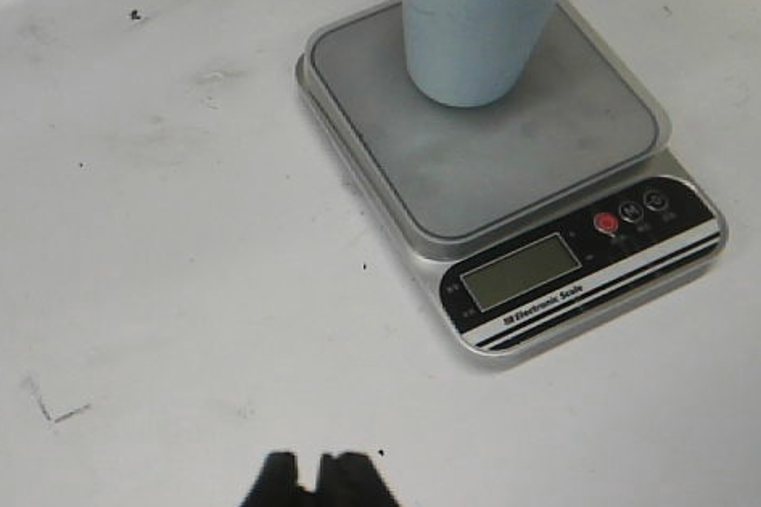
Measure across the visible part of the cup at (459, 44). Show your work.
True span ≈ 5.8 cm
Edges: (406, 44), (534, 44)
Apparent span = 534 - 406 = 128 px
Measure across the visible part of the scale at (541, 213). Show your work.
True span ≈ 14.8 cm
Edges: (386, 227), (631, 76)
Apparent span = √((631 - 386)² + (227 - 76)²) = 288 px
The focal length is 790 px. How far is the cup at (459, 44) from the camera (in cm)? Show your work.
Distance from the camera = focal length · true span / apparent span = 790 · 5.8 / 128 = 35.8 cm
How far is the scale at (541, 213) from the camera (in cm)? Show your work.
Distance from the camera = focal length · true span / apparent span = 790 · 14.8 / 288 = 40.6 cm
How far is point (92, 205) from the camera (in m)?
0.415
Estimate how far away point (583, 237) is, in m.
0.378
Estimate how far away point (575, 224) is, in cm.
38.0
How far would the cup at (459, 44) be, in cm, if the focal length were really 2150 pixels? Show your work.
Distance from the camera = focal length · true span / apparent span = 2150 · 5.8 / 128 = 97.4 cm
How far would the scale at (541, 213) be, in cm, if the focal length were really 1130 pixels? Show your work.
Distance from the camera = focal length · true span / apparent span = 1130 · 14.8 / 288 = 58.1 cm
